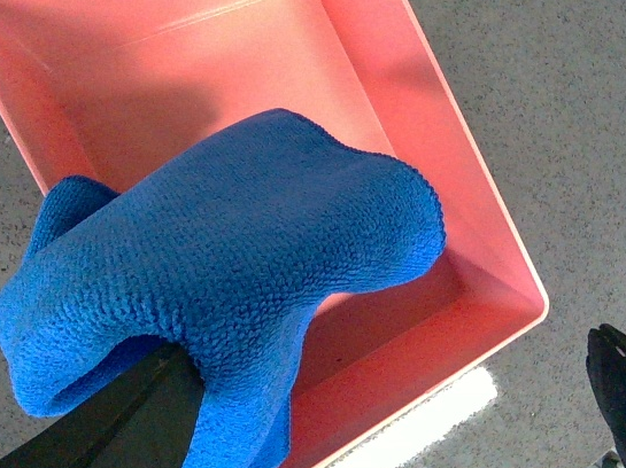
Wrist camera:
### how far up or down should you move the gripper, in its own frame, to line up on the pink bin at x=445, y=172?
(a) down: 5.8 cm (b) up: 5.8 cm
a

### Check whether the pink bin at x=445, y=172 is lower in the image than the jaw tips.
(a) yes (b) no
b

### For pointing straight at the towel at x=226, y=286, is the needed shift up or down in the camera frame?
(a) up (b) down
a

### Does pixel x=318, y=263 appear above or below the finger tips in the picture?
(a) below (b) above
b

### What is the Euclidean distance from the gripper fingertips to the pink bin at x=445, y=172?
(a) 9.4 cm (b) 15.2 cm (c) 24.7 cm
c

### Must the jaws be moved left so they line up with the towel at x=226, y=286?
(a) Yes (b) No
a

